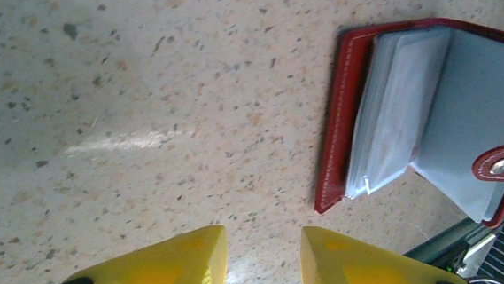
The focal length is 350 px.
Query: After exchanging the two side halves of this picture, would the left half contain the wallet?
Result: yes
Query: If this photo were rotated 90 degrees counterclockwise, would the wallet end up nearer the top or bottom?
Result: top
